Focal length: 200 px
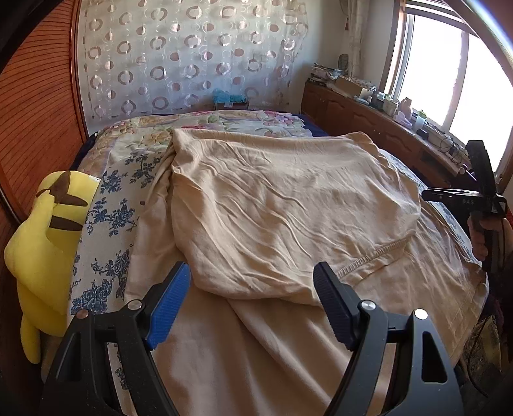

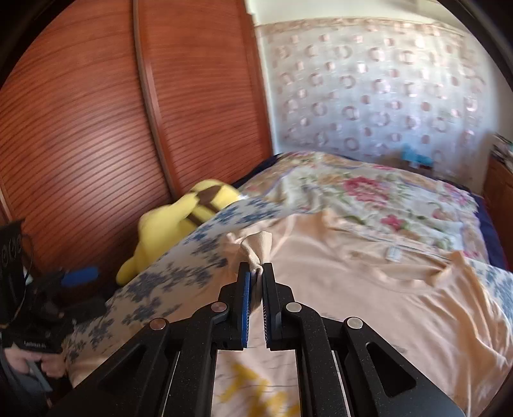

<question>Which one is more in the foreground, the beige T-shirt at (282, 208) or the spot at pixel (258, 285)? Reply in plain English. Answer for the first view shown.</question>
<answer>The spot at pixel (258, 285) is in front.</answer>
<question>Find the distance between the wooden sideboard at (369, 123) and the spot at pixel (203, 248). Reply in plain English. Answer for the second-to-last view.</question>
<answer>Best guess: 1.687 m.</answer>
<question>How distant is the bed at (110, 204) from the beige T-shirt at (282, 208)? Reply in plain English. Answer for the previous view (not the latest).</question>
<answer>I'd say 0.206 m.</answer>
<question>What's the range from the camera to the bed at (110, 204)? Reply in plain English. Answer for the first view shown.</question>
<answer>Its depth is about 0.195 m.</answer>
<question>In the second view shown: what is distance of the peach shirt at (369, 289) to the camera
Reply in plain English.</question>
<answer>I'd say 0.169 m.</answer>
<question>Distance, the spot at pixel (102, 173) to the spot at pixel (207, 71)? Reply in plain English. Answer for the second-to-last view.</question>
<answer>Around 1.522 m, point to point.</answer>
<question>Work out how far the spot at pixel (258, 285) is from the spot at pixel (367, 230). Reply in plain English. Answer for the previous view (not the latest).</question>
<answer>The distance is about 0.154 m.</answer>
